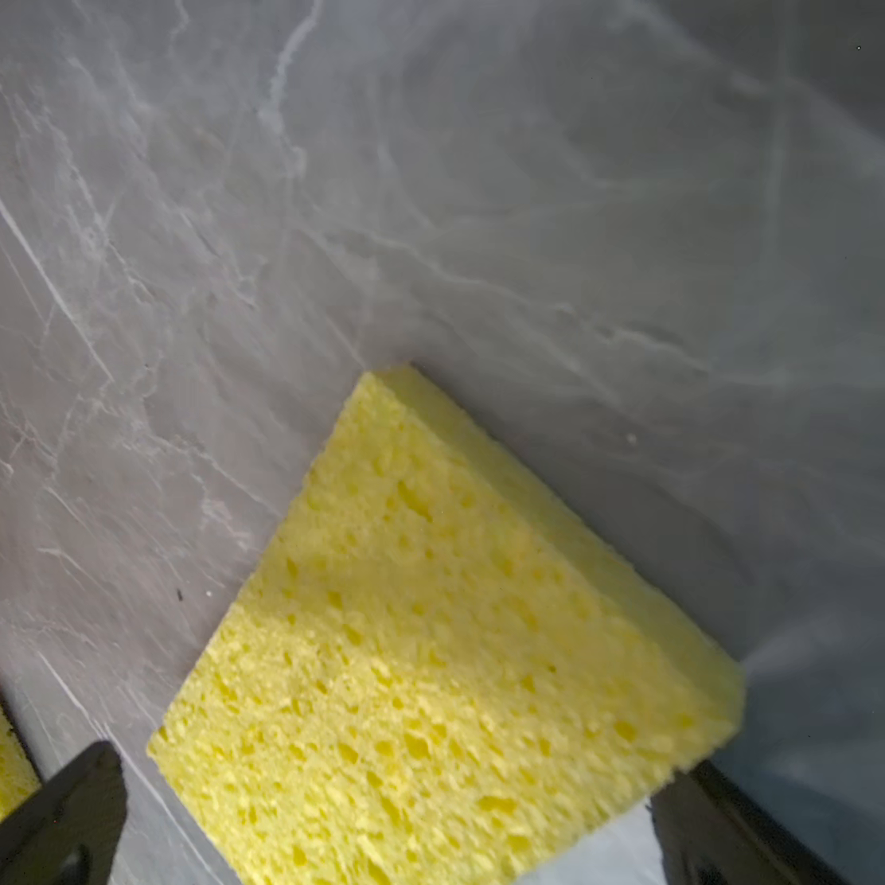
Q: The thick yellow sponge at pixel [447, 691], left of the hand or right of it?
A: Right.
